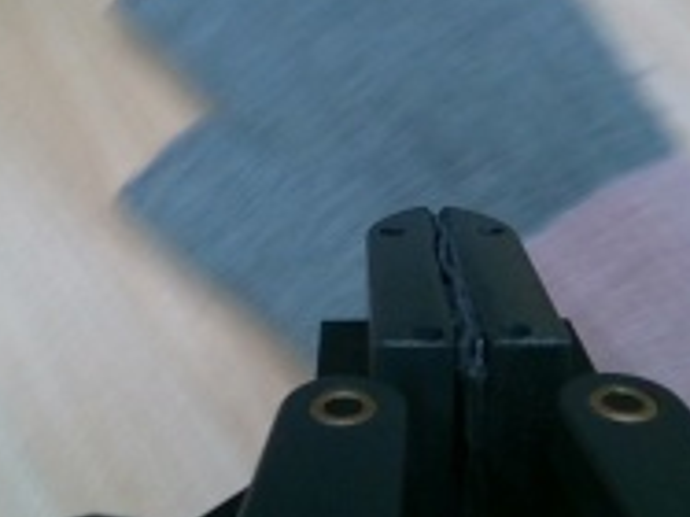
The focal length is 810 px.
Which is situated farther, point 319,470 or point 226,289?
point 226,289

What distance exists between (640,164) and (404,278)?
0.292ft

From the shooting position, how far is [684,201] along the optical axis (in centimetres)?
15.4

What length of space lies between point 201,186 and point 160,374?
0.129 feet

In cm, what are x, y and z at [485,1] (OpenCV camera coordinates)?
(3.1, -5.7, 17.3)

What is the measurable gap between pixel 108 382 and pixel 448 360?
0.107m

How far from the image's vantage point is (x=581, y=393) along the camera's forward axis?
70 millimetres

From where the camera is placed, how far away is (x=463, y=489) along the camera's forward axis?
77 millimetres

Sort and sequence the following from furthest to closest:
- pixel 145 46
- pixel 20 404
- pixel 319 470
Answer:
pixel 145 46 > pixel 20 404 > pixel 319 470

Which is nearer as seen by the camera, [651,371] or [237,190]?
[651,371]

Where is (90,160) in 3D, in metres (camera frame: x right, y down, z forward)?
(-0.056, -0.022, 0.177)

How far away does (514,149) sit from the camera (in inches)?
6.37

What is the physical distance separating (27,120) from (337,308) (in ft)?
0.273

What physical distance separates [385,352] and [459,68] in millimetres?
108

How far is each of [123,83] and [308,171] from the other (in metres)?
0.050

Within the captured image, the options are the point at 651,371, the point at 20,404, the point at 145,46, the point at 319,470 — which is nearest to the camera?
the point at 319,470

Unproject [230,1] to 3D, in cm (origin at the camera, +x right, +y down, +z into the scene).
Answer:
(-2.6, -5.8, 17.8)

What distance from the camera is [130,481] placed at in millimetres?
158

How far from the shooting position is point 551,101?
0.538ft

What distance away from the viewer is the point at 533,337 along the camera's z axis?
0.241 feet

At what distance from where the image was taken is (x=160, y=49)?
0.181 meters

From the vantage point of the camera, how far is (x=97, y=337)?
166mm

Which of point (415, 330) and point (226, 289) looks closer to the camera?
point (415, 330)
